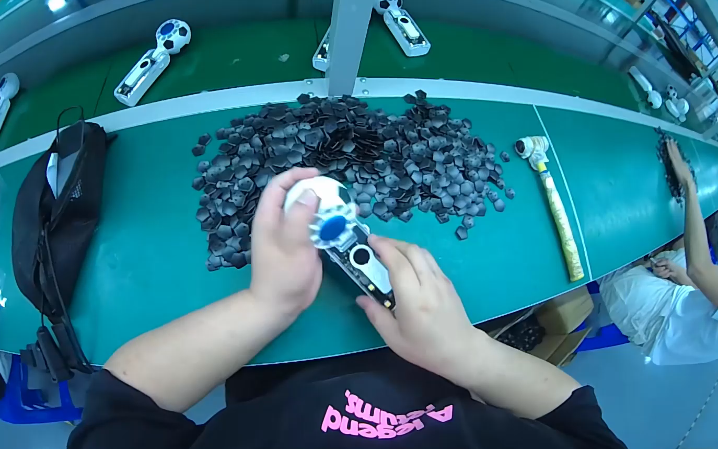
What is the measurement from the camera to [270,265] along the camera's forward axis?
0.854 feet

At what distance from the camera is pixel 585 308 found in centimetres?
99.1

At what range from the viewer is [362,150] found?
0.414m

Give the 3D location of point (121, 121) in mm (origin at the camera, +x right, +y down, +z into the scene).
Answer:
(-361, -157, 371)

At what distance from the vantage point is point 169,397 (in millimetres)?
235

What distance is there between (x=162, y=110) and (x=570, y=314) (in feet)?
4.436

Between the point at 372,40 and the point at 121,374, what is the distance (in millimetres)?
637

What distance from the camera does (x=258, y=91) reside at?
1.419 feet

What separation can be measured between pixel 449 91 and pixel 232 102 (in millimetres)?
353

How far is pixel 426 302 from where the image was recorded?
28.2cm

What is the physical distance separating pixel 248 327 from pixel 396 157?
0.950 ft

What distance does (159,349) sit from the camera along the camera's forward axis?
24.4 centimetres

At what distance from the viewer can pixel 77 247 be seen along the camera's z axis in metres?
0.303

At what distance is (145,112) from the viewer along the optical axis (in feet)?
1.276

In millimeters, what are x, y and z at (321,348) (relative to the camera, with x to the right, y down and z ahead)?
(-40, 136, 329)

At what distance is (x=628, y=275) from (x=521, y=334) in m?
0.494

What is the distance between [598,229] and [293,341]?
0.556 metres

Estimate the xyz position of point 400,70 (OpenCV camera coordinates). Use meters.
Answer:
(0.080, -0.281, 0.535)
